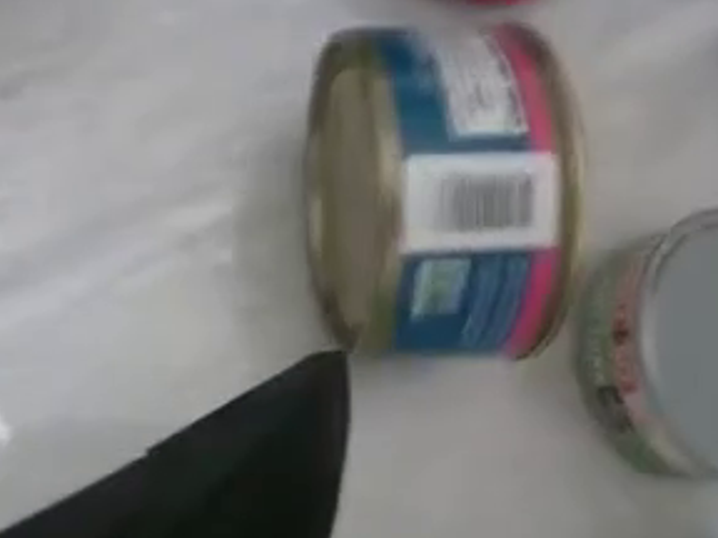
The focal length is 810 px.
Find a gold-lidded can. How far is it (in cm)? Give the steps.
Position in the image: (447, 133)
Opposite edges: (443, 33), (443, 352)
Apparent size = 352 - 33 = 319 px
Real size: about 7.0 cm
Depth = focal length * real size / apparent size = 810 * 7.0 / 319 = 17.8 cm
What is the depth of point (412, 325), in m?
0.172
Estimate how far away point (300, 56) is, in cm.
24.3
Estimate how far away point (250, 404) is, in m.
0.086
